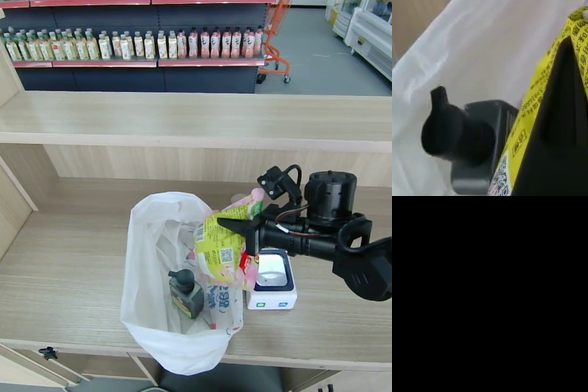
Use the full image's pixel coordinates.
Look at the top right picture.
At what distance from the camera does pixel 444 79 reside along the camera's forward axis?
11.66 inches

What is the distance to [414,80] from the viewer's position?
29.3cm

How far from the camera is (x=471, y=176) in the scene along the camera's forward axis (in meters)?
0.215

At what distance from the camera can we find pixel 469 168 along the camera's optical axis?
0.217 m

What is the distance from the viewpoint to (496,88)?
31.0 centimetres

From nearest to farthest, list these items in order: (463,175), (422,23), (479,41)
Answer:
(463,175) < (479,41) < (422,23)

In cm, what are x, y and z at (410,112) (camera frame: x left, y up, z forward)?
(6.5, -1.1, 30.3)

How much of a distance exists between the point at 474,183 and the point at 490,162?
0.016 metres

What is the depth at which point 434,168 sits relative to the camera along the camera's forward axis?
31.9 cm

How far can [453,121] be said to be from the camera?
0.640ft

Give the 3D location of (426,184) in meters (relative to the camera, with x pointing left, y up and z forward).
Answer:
(0.052, -0.075, 0.313)

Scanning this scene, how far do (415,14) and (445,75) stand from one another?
23.0cm

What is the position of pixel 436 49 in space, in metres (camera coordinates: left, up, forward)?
(0.043, 0.041, 0.283)

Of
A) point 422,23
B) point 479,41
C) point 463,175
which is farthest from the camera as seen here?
point 422,23

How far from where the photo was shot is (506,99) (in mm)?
313

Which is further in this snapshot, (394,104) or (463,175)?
(394,104)

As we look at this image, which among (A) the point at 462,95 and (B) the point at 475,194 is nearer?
(B) the point at 475,194

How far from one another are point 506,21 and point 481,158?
0.132 meters

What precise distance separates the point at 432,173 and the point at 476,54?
11.4 cm

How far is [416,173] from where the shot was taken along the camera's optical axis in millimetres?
308

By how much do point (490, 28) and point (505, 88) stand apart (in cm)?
5.8

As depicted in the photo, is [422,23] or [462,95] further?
[422,23]

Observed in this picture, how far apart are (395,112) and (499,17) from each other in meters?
0.118
